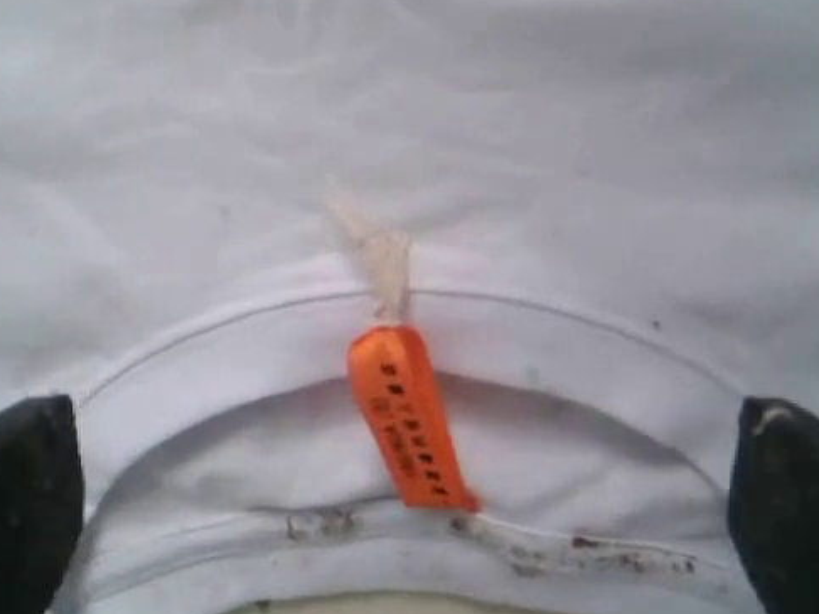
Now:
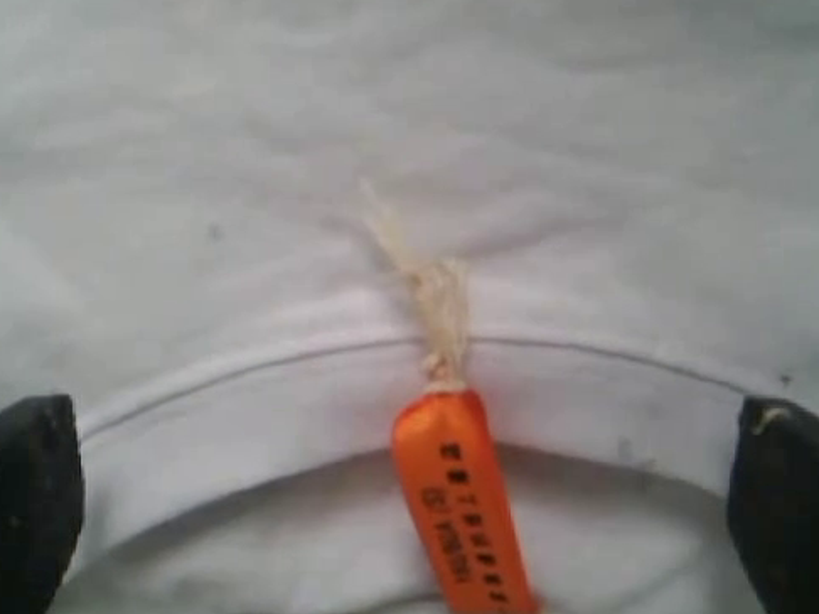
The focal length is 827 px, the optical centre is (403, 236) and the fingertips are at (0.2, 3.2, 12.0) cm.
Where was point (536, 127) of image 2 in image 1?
[454, 132]
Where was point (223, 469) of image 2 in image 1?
[231, 387]
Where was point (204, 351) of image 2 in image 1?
[217, 299]
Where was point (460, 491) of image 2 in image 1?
[400, 401]
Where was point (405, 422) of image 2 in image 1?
[356, 349]
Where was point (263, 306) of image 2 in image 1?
[259, 266]
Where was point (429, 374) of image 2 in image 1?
[376, 315]
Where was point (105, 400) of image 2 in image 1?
[147, 336]
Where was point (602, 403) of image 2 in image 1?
[514, 341]
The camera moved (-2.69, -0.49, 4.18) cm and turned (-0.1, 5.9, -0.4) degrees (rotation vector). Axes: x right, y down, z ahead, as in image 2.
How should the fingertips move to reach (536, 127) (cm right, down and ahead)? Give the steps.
Match in image 1: (454, 132)
Lens distortion: small
Corrected for the turn = (454, 132) rotated by (0.1, -5.9, 0.4) degrees = (369, 131)
Disparity in x = 369 − 536 = -167 px
Pixels from centre = 369 − 403 = -34 px
Depth = (focal length × move right − pixels from centre × move ahead) ÷ disparity = (827 × (-2.69) − (-34) × 4.18) ÷ (-167) = (-2224.63 − (-142.12)) ÷ (-167) = -2082.51 ÷ (-167) = 12.5 cm
Right of the camera = (x − centre x) × depth ÷ focal length = (536 − 403) × 12.5 ÷ 827 = 2.0 cm
Down from the camera = (y − centre y) × depth ÷ focal length = (127 − 236) × 12.5 ÷ 827 = -1.6 cm
From the fingertips = (right, down, depth) − fingertips = (2.0, -1.6, 12.5) − (0.2, 3.2, 12.0) = (1.8, -4.8, 0.5) cm
Between the fingers? no
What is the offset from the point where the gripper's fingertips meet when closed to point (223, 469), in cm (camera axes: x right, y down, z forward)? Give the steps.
Match in image 1: (231, 387)
Lens distortion: small
Corrected for the turn = (231, 387) rotated by (0.1, -5.9, 0.4) degrees = (139, 388)
Disparity in x = 139 − 223 = -84 px
Pixels from centre = 139 − 403 = -264 px
Depth = (focal length × move right − pixels from centre × move ahead) ÷ disparity = (827 × (-2.69) − (-264) × 4.18) ÷ (-84) = (-2224.63 − (-1103.52)) ÷ (-84) = -1121.11 ÷ (-84) = 13.3 cm
Right of the camera = (x − centre x) × depth ÷ focal length = (223 − 403) × 13.3 ÷ 827 = -2.9 cm
Down from the camera = (y − centre y) × depth ÷ focal length = (469 − 236) × 13.3 ÷ 827 = 3.7 cm
From the fingertips = (right, down, depth) − fingertips = (-2.9, 3.7, 13.3) − (0.2, 3.2, 12.0) = (-3.1, 0.5, 1.3) cm
Between the fingers? maybe
